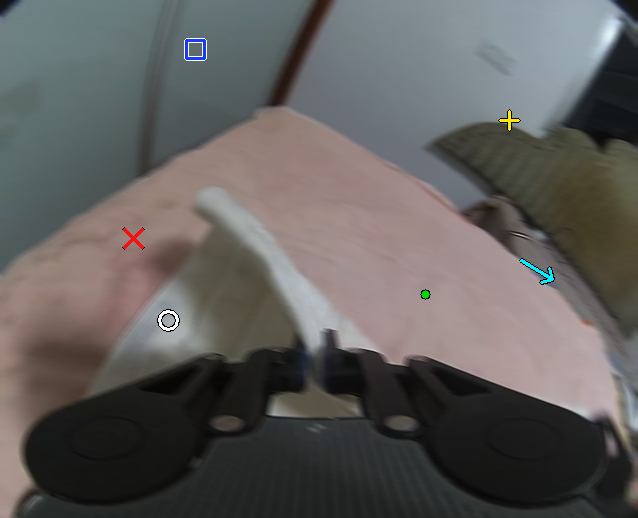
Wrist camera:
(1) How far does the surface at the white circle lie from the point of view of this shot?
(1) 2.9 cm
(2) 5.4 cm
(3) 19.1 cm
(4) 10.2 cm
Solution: (3)
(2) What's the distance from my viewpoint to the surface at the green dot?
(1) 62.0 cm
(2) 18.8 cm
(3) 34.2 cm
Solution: (3)
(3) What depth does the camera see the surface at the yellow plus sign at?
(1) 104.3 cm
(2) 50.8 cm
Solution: (1)
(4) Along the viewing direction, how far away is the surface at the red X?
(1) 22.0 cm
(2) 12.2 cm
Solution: (1)
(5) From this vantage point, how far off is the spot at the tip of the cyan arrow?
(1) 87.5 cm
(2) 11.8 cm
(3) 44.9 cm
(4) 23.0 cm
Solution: (1)
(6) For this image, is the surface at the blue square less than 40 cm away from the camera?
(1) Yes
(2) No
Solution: (2)
